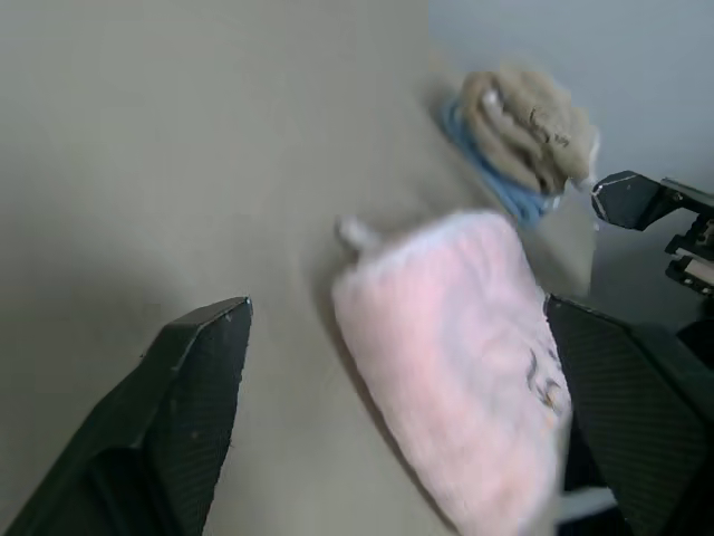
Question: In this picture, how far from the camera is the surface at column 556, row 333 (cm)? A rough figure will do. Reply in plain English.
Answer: The surface at column 556, row 333 sits 10 cm from the camera.

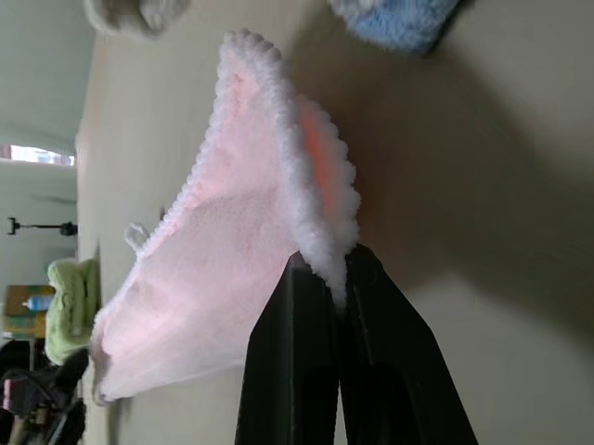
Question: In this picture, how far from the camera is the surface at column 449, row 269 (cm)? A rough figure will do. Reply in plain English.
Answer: The surface at column 449, row 269 sits 9 cm from the camera.

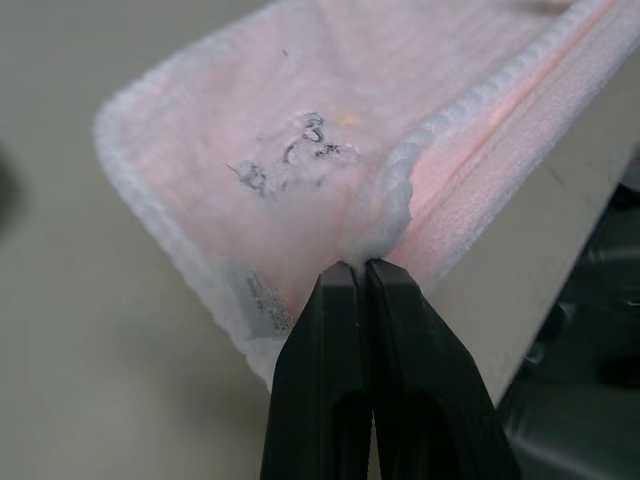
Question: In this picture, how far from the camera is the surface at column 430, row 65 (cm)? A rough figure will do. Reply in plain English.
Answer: The surface at column 430, row 65 sits 17 cm from the camera.

